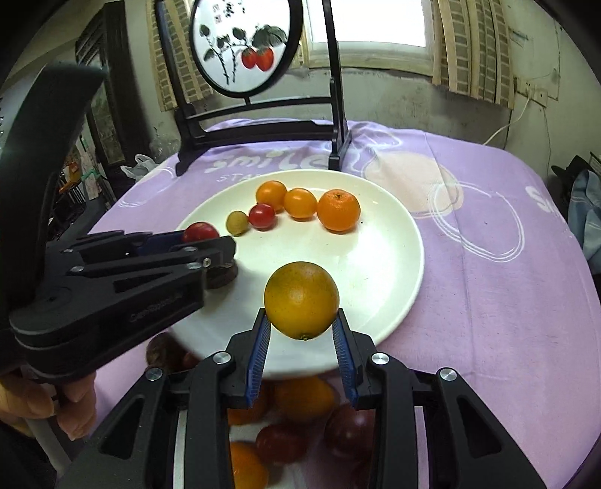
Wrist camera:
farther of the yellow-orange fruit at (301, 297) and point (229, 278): point (229, 278)
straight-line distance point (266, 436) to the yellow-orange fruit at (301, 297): 9.5cm
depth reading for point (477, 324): 15.3cm
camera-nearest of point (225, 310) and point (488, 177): point (225, 310)
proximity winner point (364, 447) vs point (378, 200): point (364, 447)
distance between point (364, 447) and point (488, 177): 40.8cm
